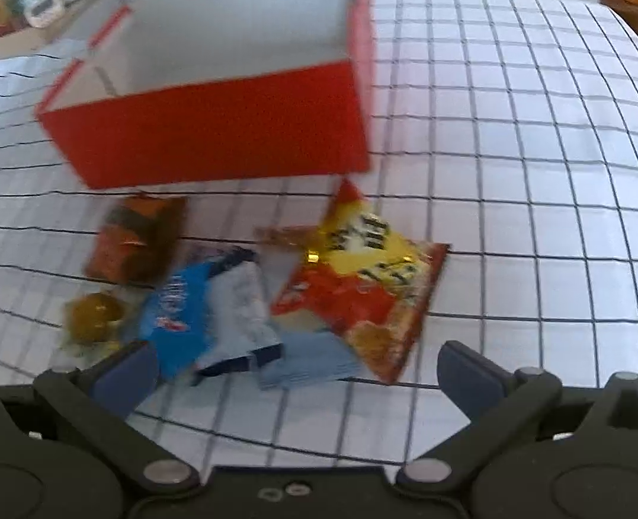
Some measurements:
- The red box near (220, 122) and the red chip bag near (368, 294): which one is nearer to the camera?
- The red chip bag is the nearer one.
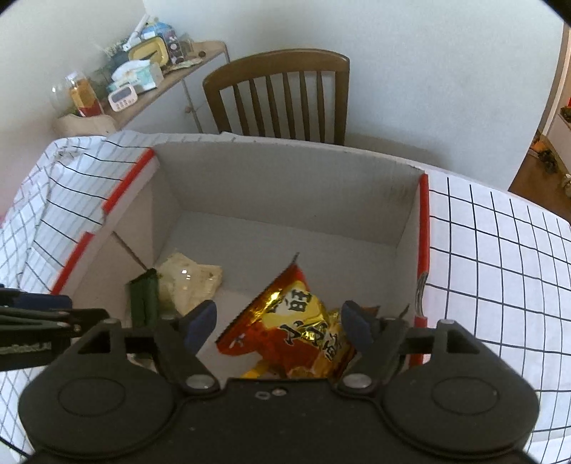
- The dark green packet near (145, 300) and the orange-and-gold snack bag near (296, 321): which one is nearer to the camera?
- The orange-and-gold snack bag is the nearer one.
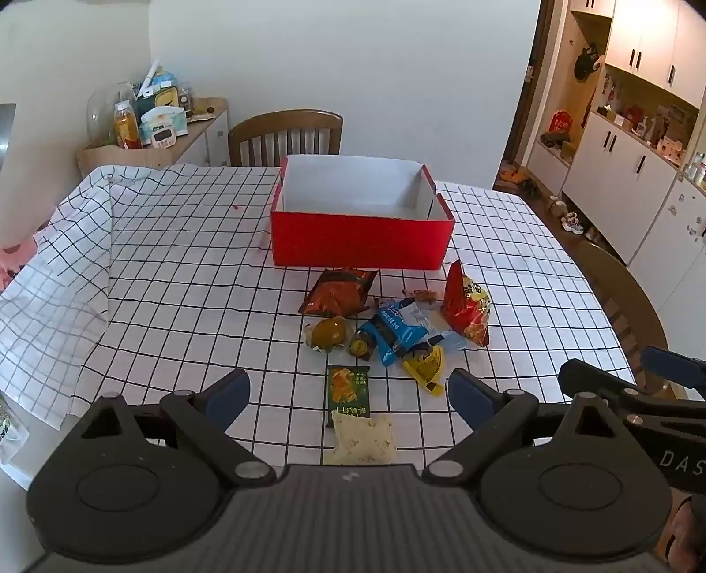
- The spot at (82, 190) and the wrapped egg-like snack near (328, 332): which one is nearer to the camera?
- The wrapped egg-like snack near (328, 332) is the nearer one.
